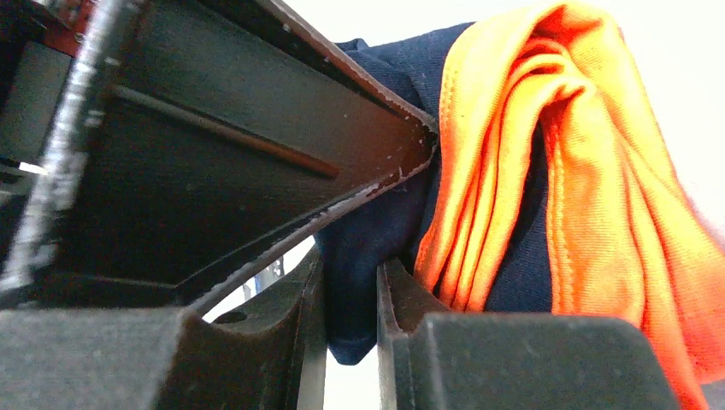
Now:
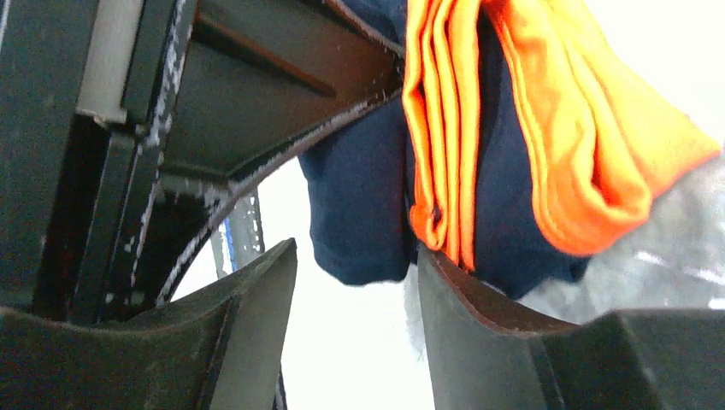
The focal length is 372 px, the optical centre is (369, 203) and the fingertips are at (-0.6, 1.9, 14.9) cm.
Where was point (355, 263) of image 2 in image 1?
[351, 345]
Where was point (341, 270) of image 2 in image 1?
[341, 352]
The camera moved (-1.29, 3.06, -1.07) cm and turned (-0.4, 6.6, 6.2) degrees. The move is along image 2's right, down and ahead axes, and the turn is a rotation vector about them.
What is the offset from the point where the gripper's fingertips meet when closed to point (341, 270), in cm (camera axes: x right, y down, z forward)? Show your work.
In image 1: (341, 352)
Lens distortion: small
Corrected for the turn = (341, 352) rotated by (0.4, -6.6, -6.2) degrees = (314, 355)
Disparity in y = 355 - 270 = 85 px
Pixels from centre = 355 - 203 = 152 px
Depth = (focal length × move down - pixels from centre × move ahead) / disparity = (372 × 3.06 - 152 × (-1.07)) / 85 = (1138.32 - (-162.64)) / 85 = 1300.96 / 85 = 15.3 cm
Right of the camera = (x - centre x) × depth / focal length = (341 - 369) × 15.3 / 372 = -1.2 cm
Down from the camera = (y - centre y) × depth / focal length = (270 - 203) × 15.3 / 372 = 2.8 cm
From the fingertips = (right, down, depth) - fingertips = (-1.2, 2.8, 15.3) - (-0.6, 1.9, 14.9) = (-0.6, 0.9, 0.4) cm
Between the fingers? yes
